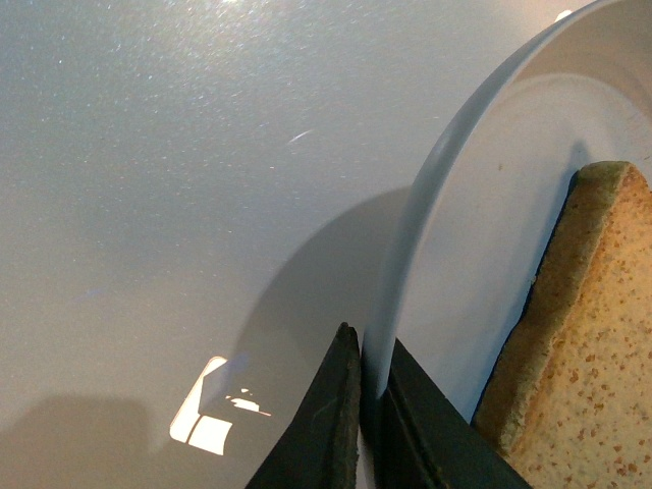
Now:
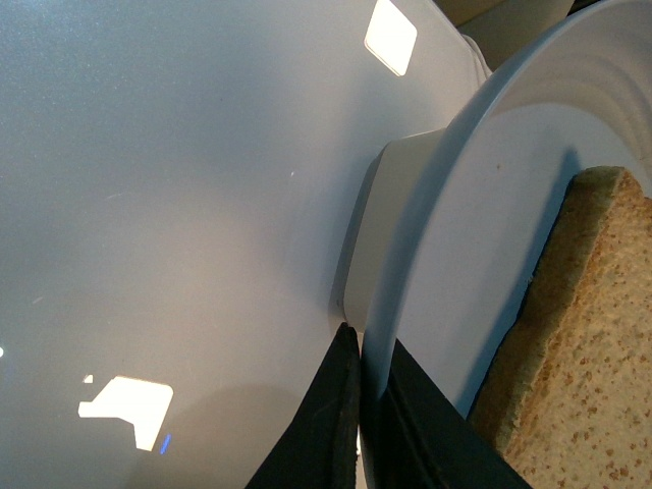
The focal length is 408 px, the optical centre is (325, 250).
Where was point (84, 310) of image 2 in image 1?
hidden
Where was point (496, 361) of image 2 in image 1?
moved
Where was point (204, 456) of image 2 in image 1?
out of view
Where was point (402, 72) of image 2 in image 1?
out of view
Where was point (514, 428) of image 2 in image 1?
moved
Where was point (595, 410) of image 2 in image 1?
moved
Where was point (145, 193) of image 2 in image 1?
hidden
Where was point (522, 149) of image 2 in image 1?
moved
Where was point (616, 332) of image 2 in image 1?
moved
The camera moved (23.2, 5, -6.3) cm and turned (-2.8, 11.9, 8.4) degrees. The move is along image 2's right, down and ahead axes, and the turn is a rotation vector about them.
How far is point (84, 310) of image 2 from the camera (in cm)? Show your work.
Match in image 1: hidden, so can't triangulate
Depth by eye ≈ 31.5 cm
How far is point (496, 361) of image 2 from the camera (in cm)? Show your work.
Match in image 1: it moved, so can't triangulate
Depth by eye ≈ 13.4 cm
